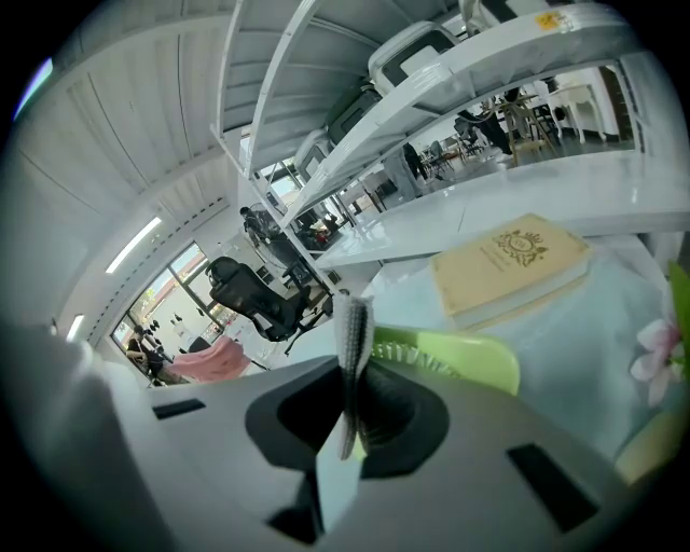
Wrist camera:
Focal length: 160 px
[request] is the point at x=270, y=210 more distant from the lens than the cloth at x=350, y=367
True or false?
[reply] true
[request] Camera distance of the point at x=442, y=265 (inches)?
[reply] 10.0 in or so.
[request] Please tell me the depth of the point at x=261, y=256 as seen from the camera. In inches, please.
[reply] It's roughly 138.2 in from the lens.
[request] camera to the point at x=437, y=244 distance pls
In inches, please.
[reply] Approximately 17.6 in.
